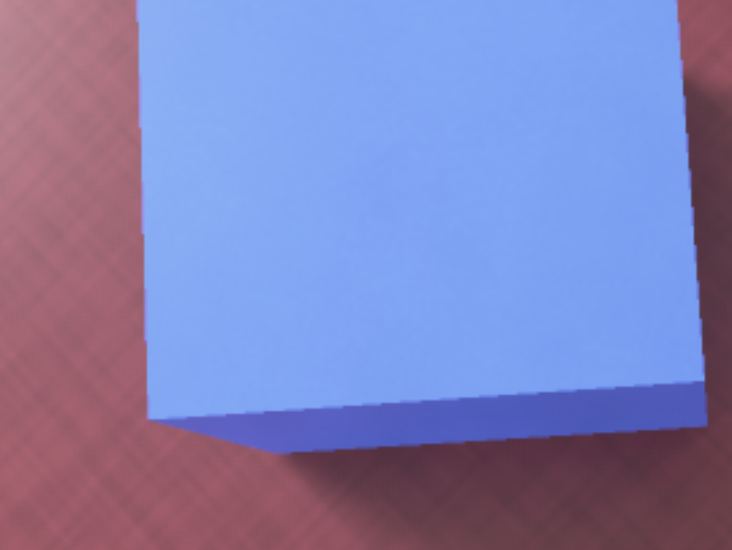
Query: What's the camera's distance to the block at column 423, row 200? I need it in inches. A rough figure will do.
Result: 5in.
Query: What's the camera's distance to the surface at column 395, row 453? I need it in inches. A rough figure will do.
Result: 6in.
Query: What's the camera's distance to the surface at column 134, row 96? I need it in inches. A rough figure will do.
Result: 7in.
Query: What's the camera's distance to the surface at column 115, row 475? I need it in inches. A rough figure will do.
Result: 7in.
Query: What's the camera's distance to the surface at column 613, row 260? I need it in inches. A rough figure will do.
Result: 5in.
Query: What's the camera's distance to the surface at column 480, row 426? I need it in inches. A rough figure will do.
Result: 6in.
